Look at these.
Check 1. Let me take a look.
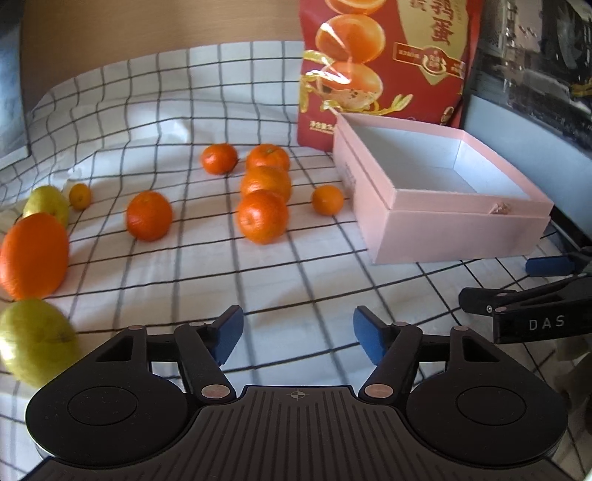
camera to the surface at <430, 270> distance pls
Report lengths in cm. 21.0 centimetres
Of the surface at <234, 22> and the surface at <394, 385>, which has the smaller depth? the surface at <394, 385>
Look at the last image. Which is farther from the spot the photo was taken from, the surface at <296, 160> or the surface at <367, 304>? the surface at <296, 160>
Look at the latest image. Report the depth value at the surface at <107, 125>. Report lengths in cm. 29.4 centimetres
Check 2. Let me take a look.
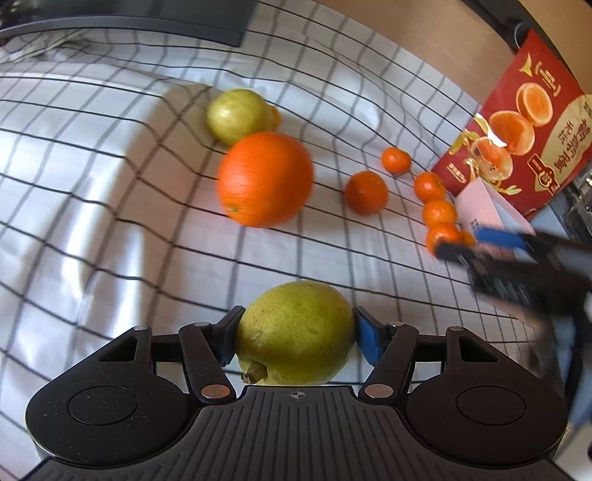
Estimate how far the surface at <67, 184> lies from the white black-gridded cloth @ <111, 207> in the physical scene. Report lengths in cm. 4.5 centimetres
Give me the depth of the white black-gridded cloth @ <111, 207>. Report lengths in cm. 15.3 centimetres
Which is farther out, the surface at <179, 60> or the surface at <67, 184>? the surface at <179, 60>
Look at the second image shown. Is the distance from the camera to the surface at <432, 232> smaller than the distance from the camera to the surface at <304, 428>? no
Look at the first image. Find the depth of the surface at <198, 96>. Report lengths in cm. 34.2 centimetres
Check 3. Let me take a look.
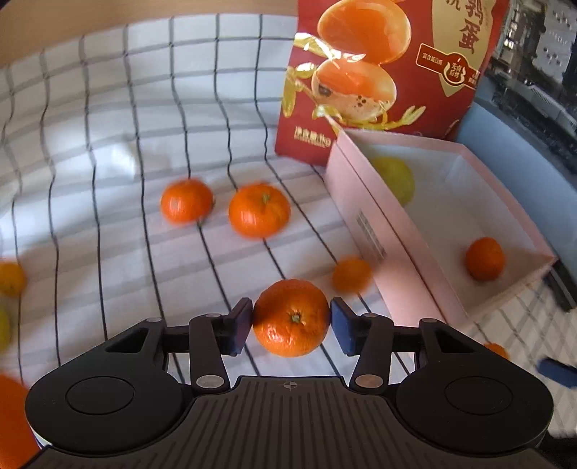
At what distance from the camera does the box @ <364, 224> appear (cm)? 22.2 centimetres
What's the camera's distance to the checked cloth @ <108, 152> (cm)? 18.8 centimetres
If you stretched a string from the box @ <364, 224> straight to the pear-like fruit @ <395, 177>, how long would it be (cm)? 5.5 centimetres
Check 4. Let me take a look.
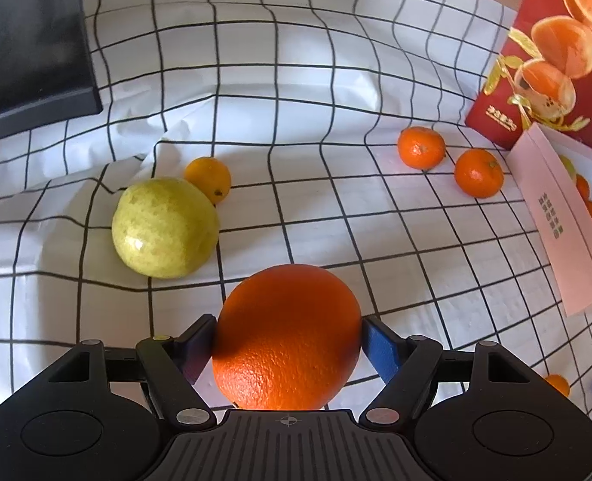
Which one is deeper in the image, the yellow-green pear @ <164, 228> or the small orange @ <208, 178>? the small orange
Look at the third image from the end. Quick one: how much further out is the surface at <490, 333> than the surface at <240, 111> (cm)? 3.6 centimetres
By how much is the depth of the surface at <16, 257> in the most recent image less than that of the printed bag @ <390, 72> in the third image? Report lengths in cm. 7.7 centimetres
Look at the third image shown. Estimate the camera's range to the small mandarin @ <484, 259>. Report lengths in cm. 21.4 centimetres
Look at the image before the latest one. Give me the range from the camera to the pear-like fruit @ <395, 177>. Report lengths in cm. 22.8 centimetres
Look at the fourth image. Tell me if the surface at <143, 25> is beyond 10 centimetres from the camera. yes
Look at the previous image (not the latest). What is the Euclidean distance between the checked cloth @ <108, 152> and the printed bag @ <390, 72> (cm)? 27.1 centimetres
